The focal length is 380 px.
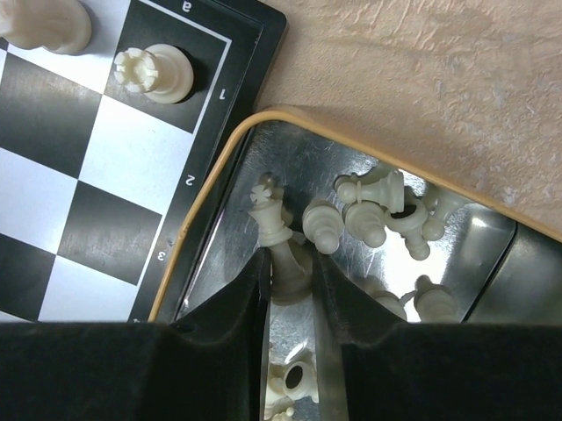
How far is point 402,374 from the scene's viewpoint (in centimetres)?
3.3

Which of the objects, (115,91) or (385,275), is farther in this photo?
(385,275)

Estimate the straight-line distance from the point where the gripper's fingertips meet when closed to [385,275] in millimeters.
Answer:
40

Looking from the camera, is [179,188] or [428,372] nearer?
[428,372]

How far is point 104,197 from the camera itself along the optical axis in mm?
138

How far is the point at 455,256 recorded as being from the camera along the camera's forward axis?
15.1 centimetres

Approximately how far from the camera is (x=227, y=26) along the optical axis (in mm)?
120

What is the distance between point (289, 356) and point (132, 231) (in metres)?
0.086

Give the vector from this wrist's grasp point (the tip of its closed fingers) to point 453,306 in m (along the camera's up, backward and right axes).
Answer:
(-0.021, -0.001, 0.065)

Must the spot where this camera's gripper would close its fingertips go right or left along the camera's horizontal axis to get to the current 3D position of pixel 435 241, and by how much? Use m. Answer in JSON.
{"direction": "right", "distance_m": 0.058}

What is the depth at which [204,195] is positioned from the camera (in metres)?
0.104

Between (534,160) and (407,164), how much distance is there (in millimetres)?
81

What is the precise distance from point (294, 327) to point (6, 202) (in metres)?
0.120

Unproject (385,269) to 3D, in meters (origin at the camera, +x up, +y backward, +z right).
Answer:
(-0.024, -0.154, 0.043)

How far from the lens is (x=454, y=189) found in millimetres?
98

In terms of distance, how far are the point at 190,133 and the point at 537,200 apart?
13.7 centimetres

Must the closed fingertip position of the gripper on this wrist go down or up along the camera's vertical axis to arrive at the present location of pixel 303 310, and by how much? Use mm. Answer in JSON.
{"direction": "down", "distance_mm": 25}

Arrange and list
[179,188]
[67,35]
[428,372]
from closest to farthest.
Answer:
[428,372], [67,35], [179,188]

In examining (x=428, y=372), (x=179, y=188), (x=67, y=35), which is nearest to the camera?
(x=428, y=372)

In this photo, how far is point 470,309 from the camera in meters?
0.157

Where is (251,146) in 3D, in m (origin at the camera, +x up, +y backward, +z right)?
(0.024, -0.143, -0.011)

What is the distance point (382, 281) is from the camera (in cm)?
15.6

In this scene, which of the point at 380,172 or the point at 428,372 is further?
the point at 380,172

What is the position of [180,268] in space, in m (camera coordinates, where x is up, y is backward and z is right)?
(-0.023, -0.148, -0.039)

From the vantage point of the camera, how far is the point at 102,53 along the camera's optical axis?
12.4 centimetres

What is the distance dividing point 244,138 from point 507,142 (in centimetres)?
10.0

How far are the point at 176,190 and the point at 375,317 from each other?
8.5 centimetres
